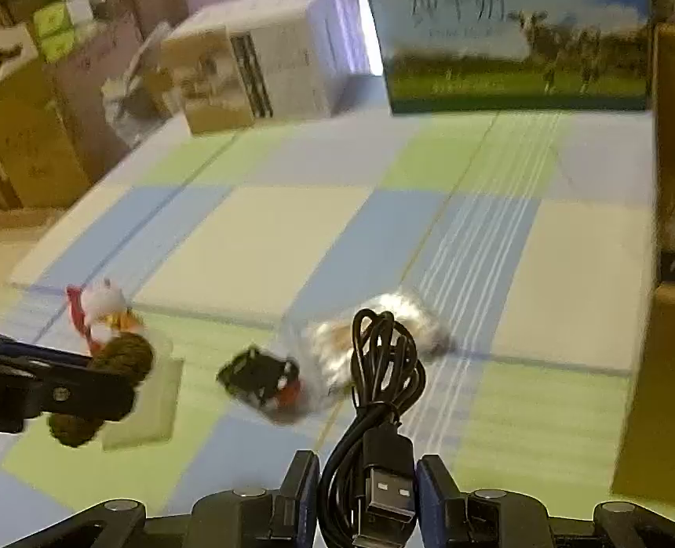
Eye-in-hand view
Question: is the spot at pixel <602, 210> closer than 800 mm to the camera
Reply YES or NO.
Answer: YES

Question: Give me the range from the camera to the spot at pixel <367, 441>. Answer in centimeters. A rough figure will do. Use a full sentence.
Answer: The distance from the camera to the spot at pixel <367, 441> is 14 cm.

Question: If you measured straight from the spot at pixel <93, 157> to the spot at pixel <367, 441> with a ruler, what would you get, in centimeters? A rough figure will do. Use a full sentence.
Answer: A straight line from the spot at pixel <93, 157> to the spot at pixel <367, 441> would be 131 cm long.

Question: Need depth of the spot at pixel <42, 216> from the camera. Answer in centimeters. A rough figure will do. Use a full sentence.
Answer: In this image, the depth of the spot at pixel <42, 216> is roughly 131 cm.

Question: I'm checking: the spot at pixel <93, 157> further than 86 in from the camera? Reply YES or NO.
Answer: NO

